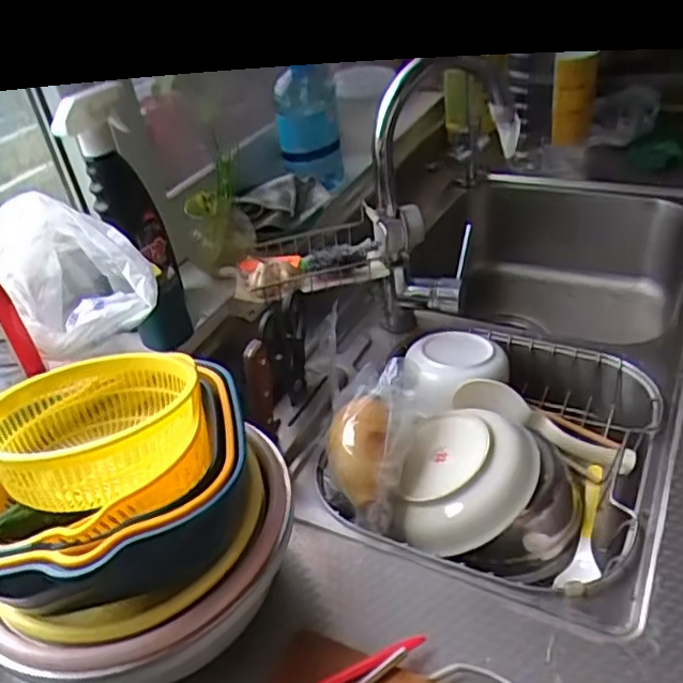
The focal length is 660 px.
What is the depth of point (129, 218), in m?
0.69
